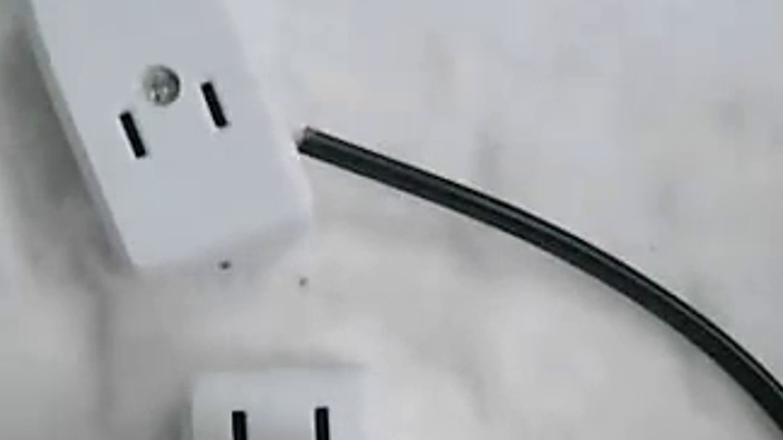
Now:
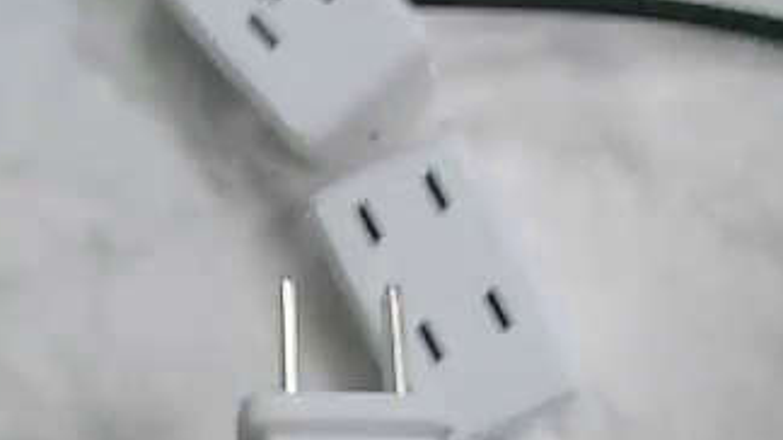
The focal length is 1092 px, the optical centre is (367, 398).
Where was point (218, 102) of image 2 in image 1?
[63, 179]
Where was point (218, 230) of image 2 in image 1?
[23, 312]
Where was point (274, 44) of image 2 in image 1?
[141, 154]
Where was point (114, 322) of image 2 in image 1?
out of view
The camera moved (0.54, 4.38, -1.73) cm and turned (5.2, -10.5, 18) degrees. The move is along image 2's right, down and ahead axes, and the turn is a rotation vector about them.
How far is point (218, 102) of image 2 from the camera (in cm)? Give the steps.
In image 1: (63, 179)
Lens distortion: small
With the camera's turn undone = (63, 179) rotated by (-5.2, 10.5, -18) degrees = (235, 354)
Disparity in y = 354 - 102 = 252 px
Pixels from centre = 354 - 398 = -44 px
Depth = (focal length * move down - pixels from centre * move ahead) / disparity = (1092 * 4.38 - (-44) * (-1.73)) / 252 = (4782.96 - 76.12) / 252 = 4706.84 / 252 = 18.7 cm
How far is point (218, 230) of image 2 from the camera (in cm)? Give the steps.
In image 1: (23, 312)
Lens distortion: small
With the camera's turn undone = (23, 312) rotated by (-5.2, 10.5, -18) degrees = (236, 487)
Disparity in y = 487 - 230 = 257 px
Pixels from centre = 487 - 398 = 89 px
Depth = (focal length * move down - pixels from centre * move ahead) / disparity = (1092 * 4.38 - 89 * (-1.73)) / 257 = (4782.96 - (-153.97)) / 257 = 4936.93 / 257 = 19.2 cm
